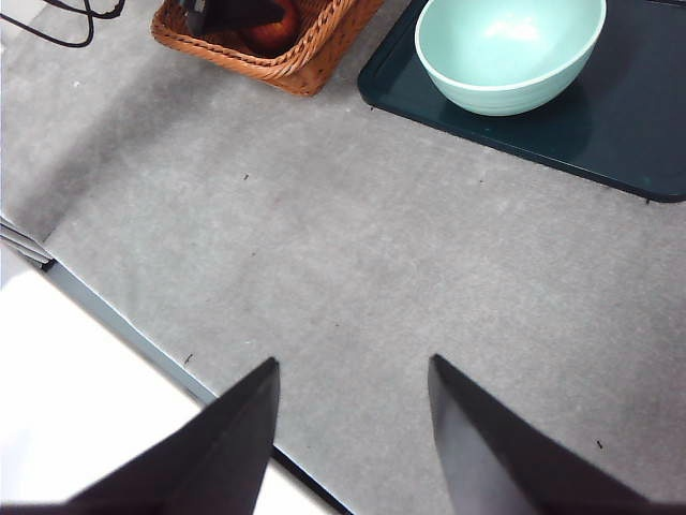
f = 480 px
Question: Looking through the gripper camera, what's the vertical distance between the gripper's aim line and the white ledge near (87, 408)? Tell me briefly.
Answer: 173 millimetres down relative to the gripper axis.

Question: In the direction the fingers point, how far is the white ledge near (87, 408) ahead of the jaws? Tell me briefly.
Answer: Something like 204 millimetres.

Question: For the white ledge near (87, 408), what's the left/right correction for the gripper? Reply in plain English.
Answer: Roughly 205 millimetres to the left for the white ledge near (87, 408).

